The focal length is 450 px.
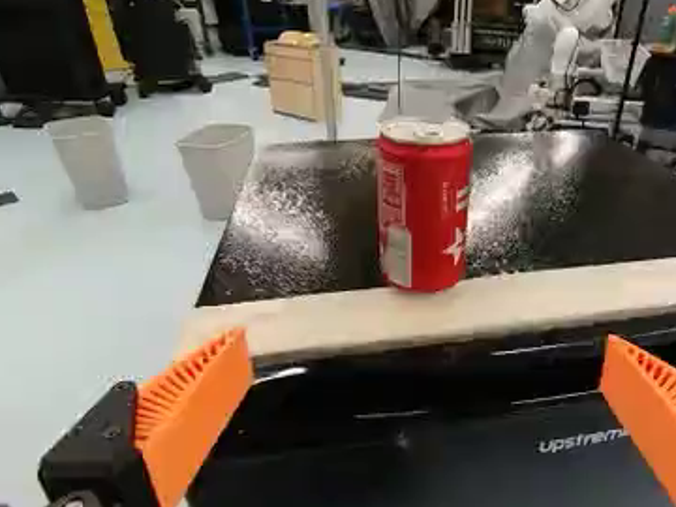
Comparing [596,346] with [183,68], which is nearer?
[596,346]

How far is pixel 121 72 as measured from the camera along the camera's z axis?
4941 mm

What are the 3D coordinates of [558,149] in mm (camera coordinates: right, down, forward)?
(276, -132, 522)

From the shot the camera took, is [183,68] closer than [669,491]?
No

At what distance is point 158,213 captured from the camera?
235.5cm

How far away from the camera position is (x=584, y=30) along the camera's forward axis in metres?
2.028

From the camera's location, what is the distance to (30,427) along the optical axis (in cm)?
127.9

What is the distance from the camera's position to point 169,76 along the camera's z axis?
4.645 m

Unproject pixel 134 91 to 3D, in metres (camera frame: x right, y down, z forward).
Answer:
(-1.933, -1.589, 4.814)

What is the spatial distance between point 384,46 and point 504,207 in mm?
7845

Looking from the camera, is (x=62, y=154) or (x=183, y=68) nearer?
(x=62, y=154)

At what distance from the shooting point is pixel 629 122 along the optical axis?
1.983m

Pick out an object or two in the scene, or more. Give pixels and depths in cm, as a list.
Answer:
- red soda can [425, 209]: 25.8 cm
- pale strip [564, 297]: 27.5 cm

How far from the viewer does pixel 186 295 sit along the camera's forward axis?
5.648 feet

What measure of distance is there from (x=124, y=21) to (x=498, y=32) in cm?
394.1

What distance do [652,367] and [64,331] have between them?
175.9 cm

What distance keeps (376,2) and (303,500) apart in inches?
321.69

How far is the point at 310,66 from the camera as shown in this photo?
10.934ft
